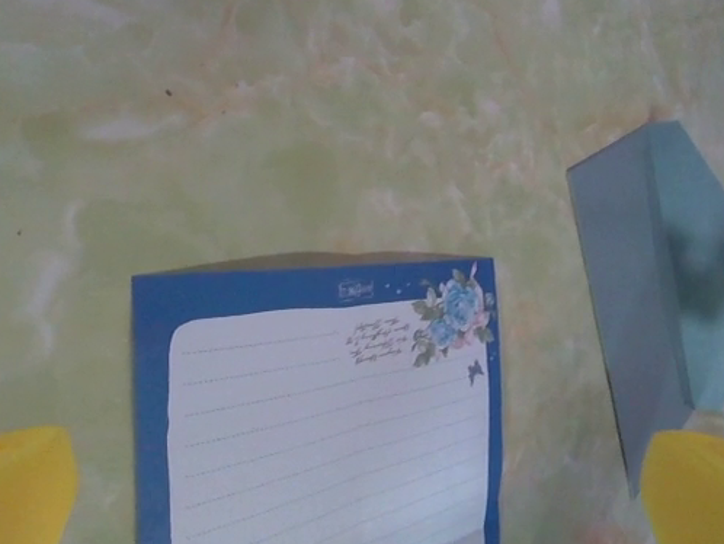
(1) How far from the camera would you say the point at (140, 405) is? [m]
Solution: 0.167 m.
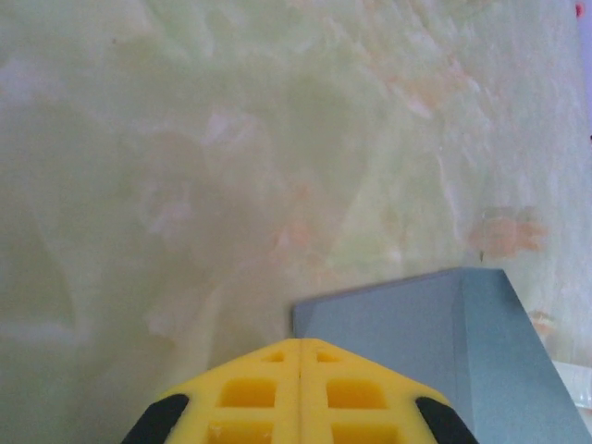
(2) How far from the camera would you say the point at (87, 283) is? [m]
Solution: 0.069 m.
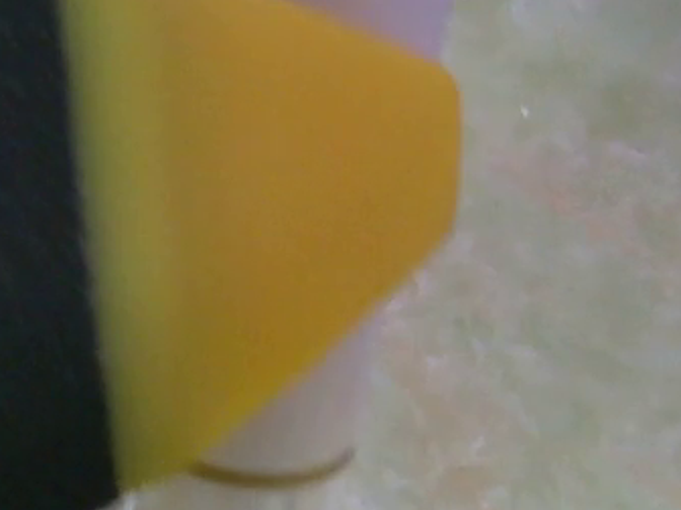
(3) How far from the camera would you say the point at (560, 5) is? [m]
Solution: 0.334 m.
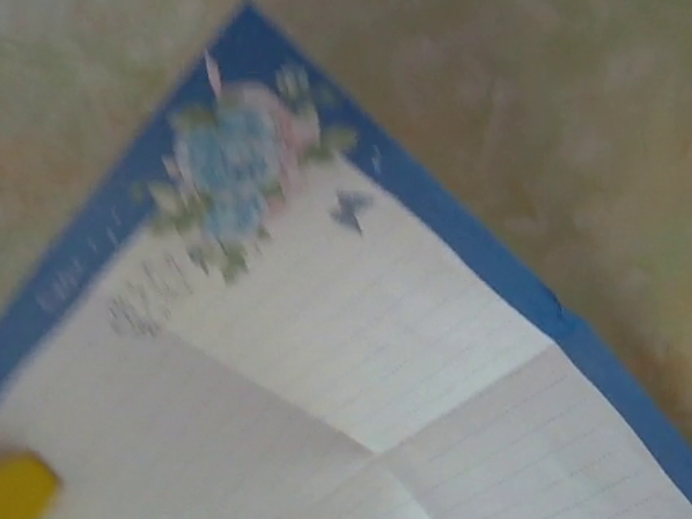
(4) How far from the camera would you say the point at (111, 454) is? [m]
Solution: 0.194 m.
